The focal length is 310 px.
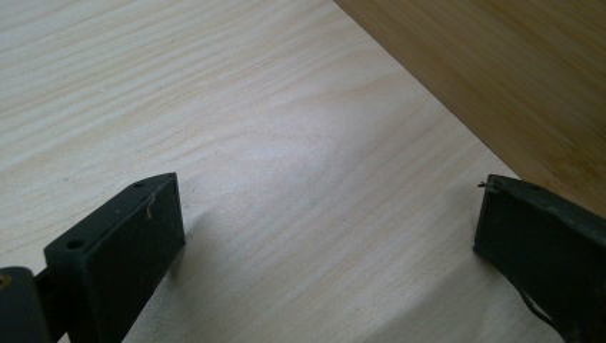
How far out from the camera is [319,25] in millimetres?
140

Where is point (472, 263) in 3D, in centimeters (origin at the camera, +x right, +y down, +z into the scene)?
(5.1, 2.7, 9.2)

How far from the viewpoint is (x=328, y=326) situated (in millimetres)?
85

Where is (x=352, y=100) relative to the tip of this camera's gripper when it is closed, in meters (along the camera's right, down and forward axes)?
(0.010, -0.035, 0.007)

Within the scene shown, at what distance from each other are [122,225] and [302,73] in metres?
0.09

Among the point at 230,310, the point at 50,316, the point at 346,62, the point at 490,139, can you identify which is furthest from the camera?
the point at 346,62

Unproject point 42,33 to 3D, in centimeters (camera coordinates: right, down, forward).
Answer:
(-11.9, -6.3, 14.1)

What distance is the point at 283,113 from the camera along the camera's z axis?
11.8 cm

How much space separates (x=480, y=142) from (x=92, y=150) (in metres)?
0.14

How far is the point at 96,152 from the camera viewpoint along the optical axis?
112 millimetres

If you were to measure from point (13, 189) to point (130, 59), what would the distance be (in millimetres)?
66

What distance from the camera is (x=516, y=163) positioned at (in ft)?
0.34

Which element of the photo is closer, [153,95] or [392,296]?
[392,296]

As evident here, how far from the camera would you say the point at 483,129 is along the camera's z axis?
108 millimetres

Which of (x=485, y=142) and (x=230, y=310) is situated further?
(x=485, y=142)

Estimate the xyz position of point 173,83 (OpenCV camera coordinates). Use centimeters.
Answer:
(-5.3, -3.6, 12.6)

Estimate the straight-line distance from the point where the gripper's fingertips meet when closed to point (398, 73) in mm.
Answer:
57

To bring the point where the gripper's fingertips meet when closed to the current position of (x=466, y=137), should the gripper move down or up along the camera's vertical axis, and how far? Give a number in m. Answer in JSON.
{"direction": "up", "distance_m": 0.020}

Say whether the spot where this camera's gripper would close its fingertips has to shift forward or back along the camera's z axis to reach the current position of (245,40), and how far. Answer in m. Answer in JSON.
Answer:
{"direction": "forward", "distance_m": 0.023}

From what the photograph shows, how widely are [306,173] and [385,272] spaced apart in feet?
0.13

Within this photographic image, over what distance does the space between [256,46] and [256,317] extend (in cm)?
10.7

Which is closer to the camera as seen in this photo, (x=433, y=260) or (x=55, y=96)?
(x=433, y=260)

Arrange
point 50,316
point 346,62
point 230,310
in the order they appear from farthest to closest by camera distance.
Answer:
point 346,62 → point 230,310 → point 50,316

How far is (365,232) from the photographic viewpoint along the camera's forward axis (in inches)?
3.82

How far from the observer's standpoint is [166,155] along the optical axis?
11.1 cm

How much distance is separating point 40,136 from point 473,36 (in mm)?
155

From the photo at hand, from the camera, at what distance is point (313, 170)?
4.20 inches
